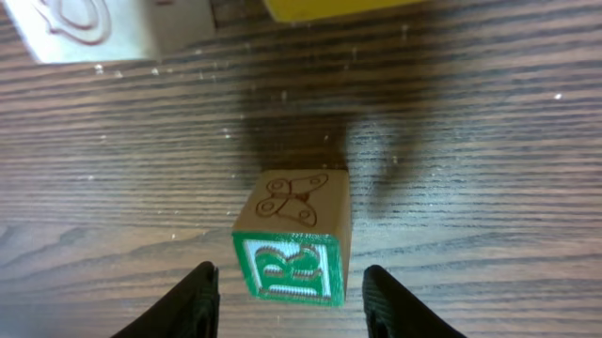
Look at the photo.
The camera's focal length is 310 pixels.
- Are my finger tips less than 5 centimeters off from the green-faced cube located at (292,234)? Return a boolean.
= True
